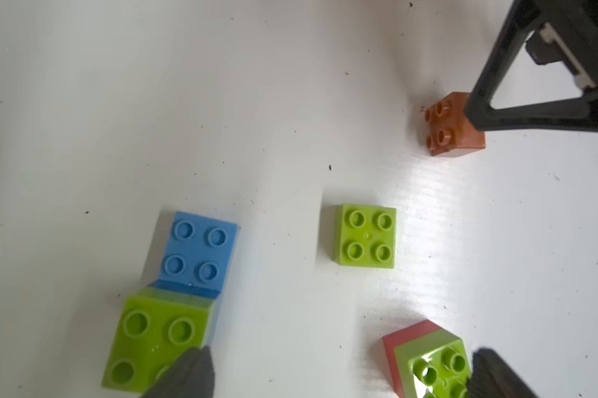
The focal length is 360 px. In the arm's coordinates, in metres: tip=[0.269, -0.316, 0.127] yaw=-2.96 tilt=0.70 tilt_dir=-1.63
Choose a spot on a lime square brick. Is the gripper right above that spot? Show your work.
Lime square brick: at (159, 339)
Going straight down, the gripper lands at: (303, 301)
Error right in the image ≈ -0.058 m
Error up in the image ≈ -0.002 m
Image right, in the arm's axes = (cos(yaw), sin(yaw)) = (cos(-2.96), sin(-2.96)) = (-0.984, -0.181)
Image up, in the arm's axes = (-sin(yaw), cos(yaw)) = (0.181, -0.984)
Move = error right · image right + error up · image up = -0.058 · (-0.984, -0.181) + (-0.002) · (0.181, -0.984) = (0.057, 0.012) m
Target = tip + move = (0.269, -0.316) + (0.057, 0.012) = (0.326, -0.304) m
Distance to move = √(0.057² + 0.012²) = 0.058 m
Lined up (within 0.02 m)? 0.058 ≥ 0.02, so no
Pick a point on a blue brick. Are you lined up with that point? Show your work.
Blue brick: at (198, 251)
Going straight down, the gripper lands at: (303, 301)
Error right in the image ≈ -0.054 m
Error up in the image ≈ 0.027 m
Image right, in the arm's axes = (cos(yaw), sin(yaw)) = (cos(-2.96), sin(-2.96)) = (-0.984, -0.181)
Image up, in the arm's axes = (-sin(yaw), cos(yaw)) = (0.181, -0.984)
Move = error right · image right + error up · image up = -0.054 · (-0.984, -0.181) + 0.027 · (0.181, -0.984) = (0.058, -0.017) m
Target = tip + move = (0.269, -0.316) + (0.058, -0.017) = (0.327, -0.333) m
Distance to move = √(0.058² + (-0.017)²) = 0.060 m
Lined up (within 0.02 m)? 0.060 ≥ 0.02, so no
